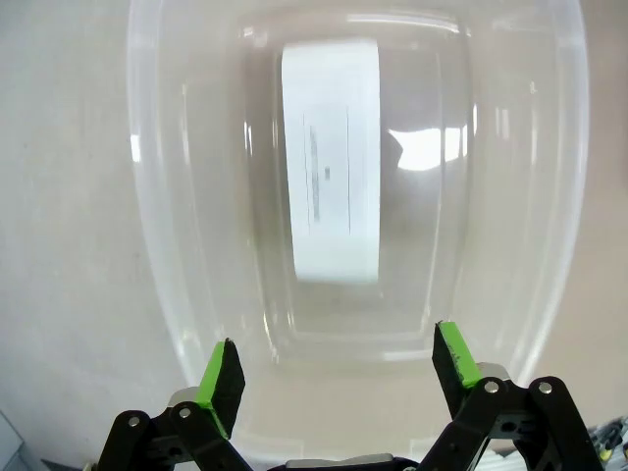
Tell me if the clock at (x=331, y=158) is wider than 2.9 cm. Yep.
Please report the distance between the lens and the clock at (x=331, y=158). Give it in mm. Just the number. 175
